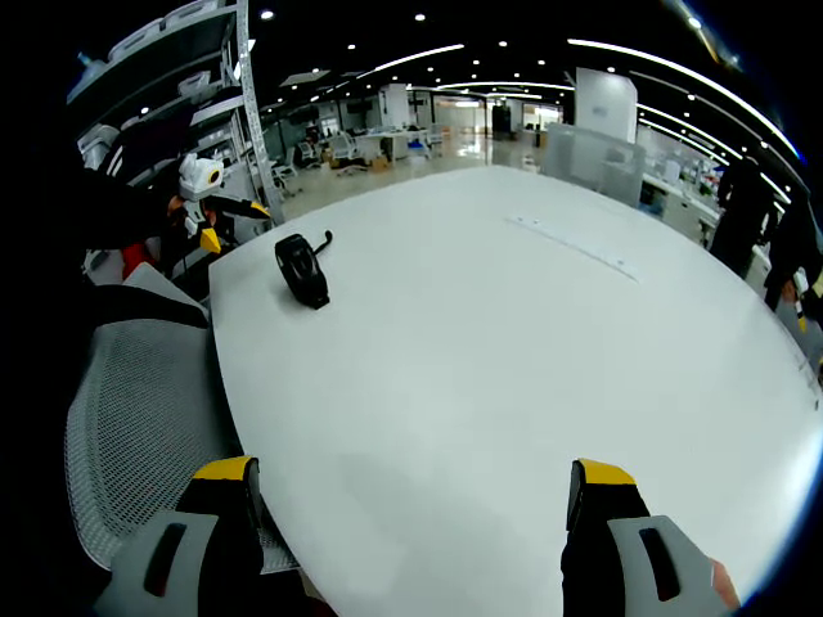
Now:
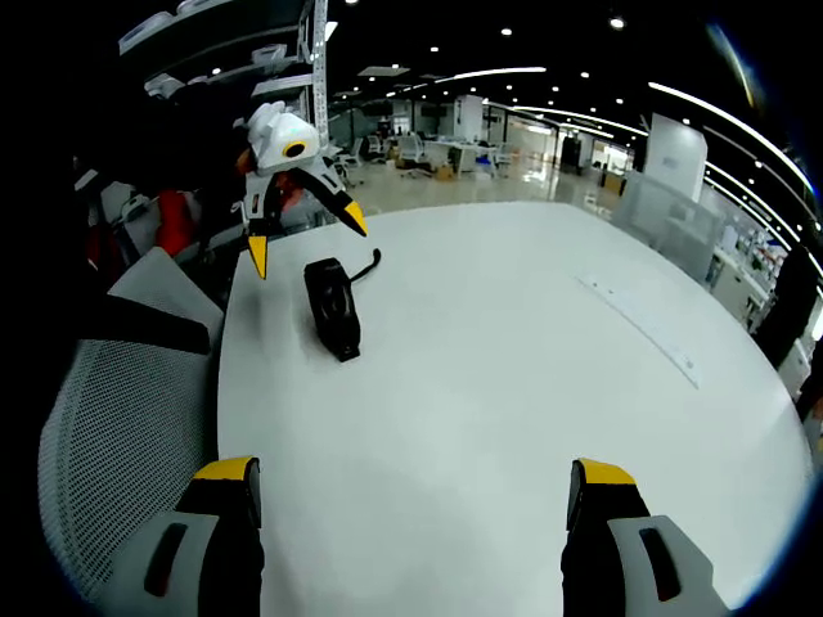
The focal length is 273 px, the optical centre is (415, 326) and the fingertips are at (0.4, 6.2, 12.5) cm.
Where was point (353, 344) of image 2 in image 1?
[323, 294]
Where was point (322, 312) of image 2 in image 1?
[293, 272]
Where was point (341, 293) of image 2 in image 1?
[307, 255]
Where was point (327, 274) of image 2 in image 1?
[293, 244]
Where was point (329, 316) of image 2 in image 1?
[300, 274]
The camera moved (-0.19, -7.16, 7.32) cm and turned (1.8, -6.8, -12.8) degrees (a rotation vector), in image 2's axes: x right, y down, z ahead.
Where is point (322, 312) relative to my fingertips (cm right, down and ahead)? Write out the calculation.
In image 1: (293, 272)
Lens distortion: too large to triangulate
Depth ≈ 27.9 cm
Right of the camera ≈ -10.0 cm
Down from the camera ≈ -1.5 cm
From the fingertips = (right, down, depth) − fingertips = (-10.0, -1.5, 27.9) − (0.4, 6.2, 12.5) = (-10.4, -7.7, 15.4) cm
Between the fingers? no
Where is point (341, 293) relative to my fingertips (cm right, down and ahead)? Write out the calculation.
In image 1: (307, 255)
Lens distortion: too large to triangulate
Depth ≈ 28.0 cm
Right of the camera ≈ -7.9 cm
Down from the camera ≈ -3.5 cm
From the fingertips = (right, down, depth) − fingertips = (-7.9, -3.5, 28.0) − (0.4, 6.2, 12.5) = (-8.3, -9.7, 15.5) cm
Between the fingers? no
